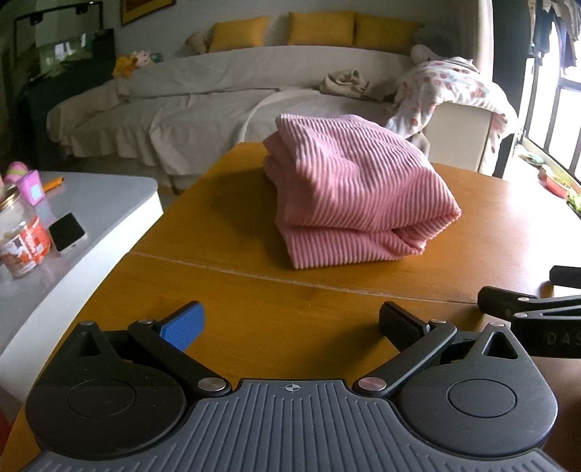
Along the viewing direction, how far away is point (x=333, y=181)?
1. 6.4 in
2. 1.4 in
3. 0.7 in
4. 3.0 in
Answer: 1
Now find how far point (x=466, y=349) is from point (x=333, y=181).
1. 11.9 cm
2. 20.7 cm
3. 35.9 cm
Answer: 1
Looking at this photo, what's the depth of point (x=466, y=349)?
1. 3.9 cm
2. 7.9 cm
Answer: 2
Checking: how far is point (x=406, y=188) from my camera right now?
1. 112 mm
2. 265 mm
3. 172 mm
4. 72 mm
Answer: 3
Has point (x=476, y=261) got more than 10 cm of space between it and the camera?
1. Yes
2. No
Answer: 1
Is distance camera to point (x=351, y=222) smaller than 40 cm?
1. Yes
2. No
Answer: 1
